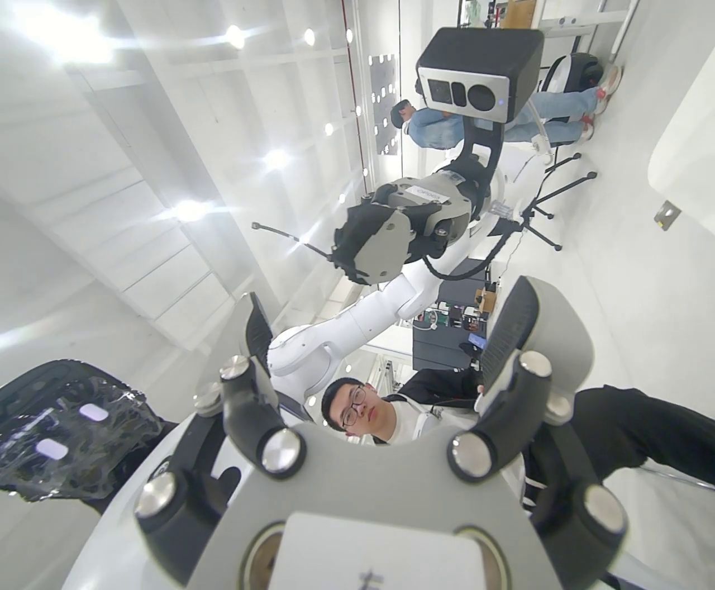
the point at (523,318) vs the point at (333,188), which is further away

The point at (333,188)

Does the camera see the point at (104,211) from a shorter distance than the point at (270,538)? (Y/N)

N

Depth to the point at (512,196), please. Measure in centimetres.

Approx. 26 centimeters

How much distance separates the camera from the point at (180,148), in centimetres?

Approx. 302 centimeters

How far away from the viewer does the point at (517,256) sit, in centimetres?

Approx. 357 centimeters

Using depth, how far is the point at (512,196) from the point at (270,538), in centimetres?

Approx. 29 centimeters

